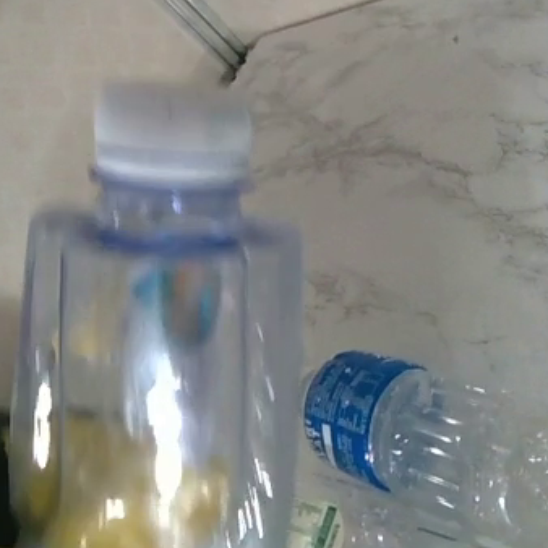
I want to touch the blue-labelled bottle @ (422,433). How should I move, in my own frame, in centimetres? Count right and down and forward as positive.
[7.5, 16.1, 15.7]
